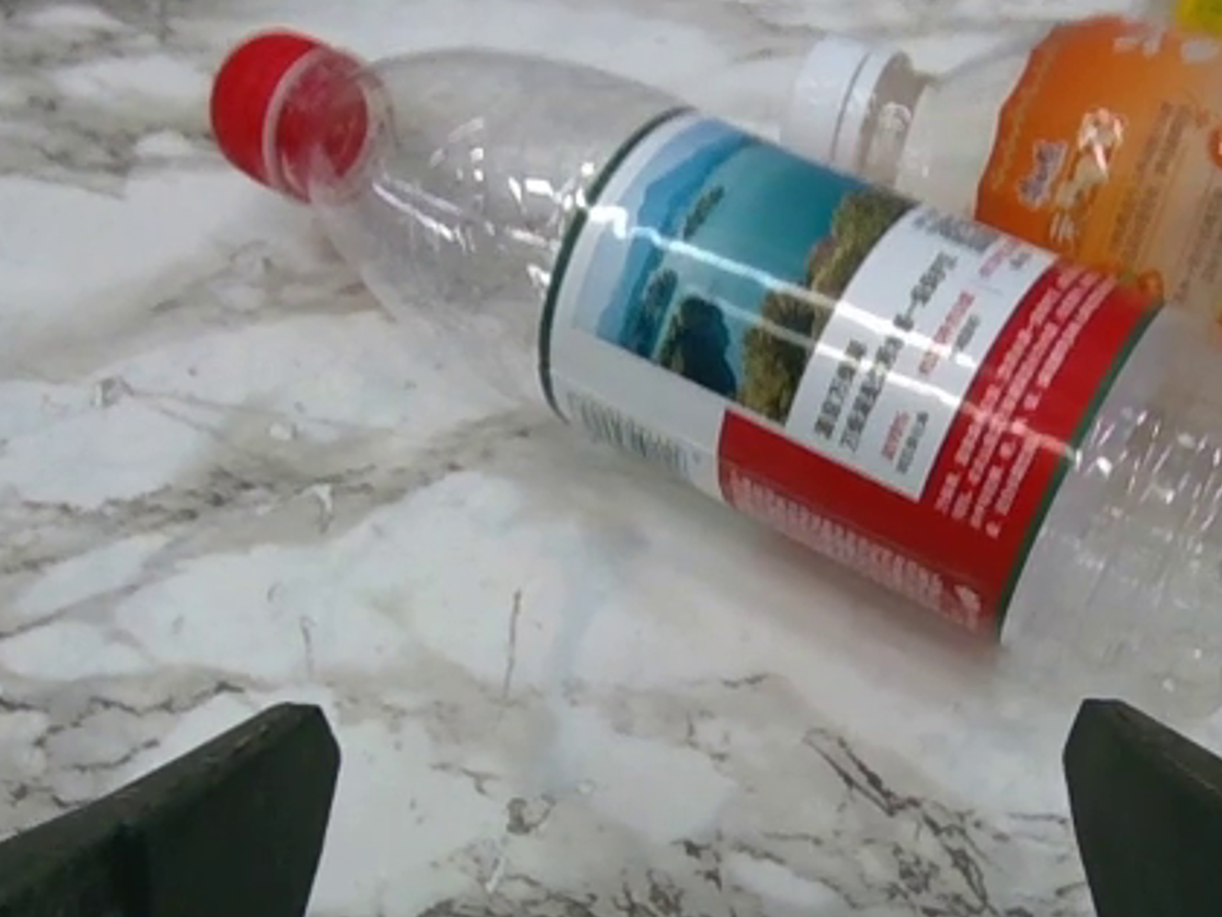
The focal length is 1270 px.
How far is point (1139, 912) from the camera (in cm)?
12.3
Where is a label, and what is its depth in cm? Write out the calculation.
Location: (819, 344)
Endpoints: (576, 225), (1066, 468)
Size in pixels = √((1066 − 576)² + (468 − 225)²) = 547 px
Physical size ≈ 8.9 cm
Distance from the camera = focal length × physical size / size in pixels = 1270 × 8.9 / 547 = 20.7 cm
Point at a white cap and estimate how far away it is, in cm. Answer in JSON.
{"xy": [845, 65], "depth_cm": 24.7}
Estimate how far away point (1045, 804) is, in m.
0.22
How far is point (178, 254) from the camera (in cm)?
28.9
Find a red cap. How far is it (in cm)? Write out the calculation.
Location: (289, 103)
Endpoints: (256, 179), (323, 44)
Size in pixels = √((323 − 256)² + (179 − 44)²) = 151 px
Physical size ≈ 3.0 cm
Distance from the camera = focal length × physical size / size in pixels = 1270 × 3.0 / 151 = 25.2 cm
